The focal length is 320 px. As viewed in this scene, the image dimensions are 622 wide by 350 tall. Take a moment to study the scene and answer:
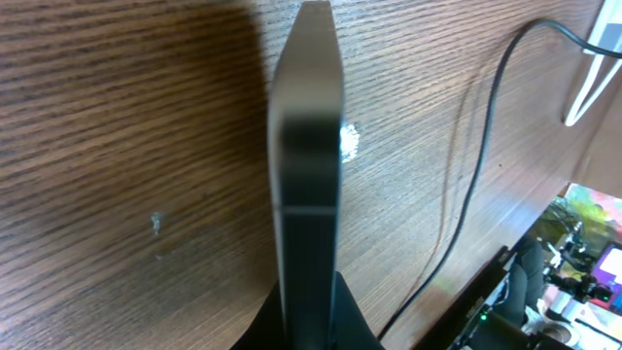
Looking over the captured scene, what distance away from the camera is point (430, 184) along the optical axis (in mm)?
218

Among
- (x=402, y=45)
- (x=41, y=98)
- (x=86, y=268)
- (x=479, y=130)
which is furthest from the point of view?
(x=479, y=130)

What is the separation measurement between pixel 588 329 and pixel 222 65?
2.999 meters

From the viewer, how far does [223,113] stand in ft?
0.314

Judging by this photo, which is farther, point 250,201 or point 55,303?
point 250,201

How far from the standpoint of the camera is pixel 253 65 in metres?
0.096

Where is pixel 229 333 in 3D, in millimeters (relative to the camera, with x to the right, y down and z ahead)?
(-38, 72, 143)

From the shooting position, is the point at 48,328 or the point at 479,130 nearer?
the point at 48,328

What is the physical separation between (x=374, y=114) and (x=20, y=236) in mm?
129

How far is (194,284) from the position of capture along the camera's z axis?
0.384 ft

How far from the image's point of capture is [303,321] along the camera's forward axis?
60 millimetres

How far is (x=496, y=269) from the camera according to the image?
495 mm

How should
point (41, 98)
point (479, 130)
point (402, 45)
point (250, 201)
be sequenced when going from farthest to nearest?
point (479, 130) → point (402, 45) → point (250, 201) → point (41, 98)

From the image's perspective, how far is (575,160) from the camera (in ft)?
2.148

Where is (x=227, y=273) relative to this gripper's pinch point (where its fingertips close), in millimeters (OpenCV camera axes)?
(-33, 6, 31)

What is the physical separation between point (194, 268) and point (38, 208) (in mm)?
52

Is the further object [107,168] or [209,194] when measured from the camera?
[209,194]

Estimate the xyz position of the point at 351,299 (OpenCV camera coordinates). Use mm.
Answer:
(9, 29, 73)

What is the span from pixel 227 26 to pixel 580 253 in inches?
98.57

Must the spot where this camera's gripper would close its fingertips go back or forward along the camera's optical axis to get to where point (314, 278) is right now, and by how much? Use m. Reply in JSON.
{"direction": "back", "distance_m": 0.040}

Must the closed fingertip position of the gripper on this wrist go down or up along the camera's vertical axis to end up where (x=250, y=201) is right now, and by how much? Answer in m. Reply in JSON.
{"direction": "up", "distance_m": 0.024}

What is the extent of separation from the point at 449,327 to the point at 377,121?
0.401 m

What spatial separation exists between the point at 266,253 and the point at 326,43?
0.330 feet

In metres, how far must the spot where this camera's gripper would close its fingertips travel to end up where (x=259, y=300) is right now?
0.062

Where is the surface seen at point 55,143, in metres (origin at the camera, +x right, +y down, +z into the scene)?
(-0.060, -0.008, 0.073)

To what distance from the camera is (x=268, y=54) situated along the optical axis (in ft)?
0.322

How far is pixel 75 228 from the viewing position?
83 millimetres
